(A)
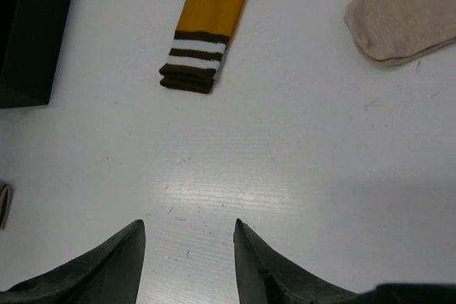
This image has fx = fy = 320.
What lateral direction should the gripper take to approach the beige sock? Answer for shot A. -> right
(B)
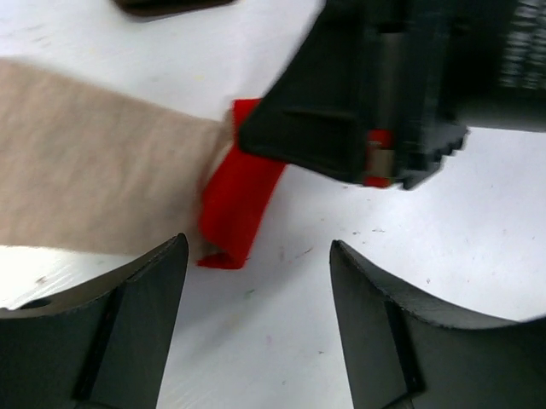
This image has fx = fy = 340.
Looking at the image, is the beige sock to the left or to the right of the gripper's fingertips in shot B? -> left
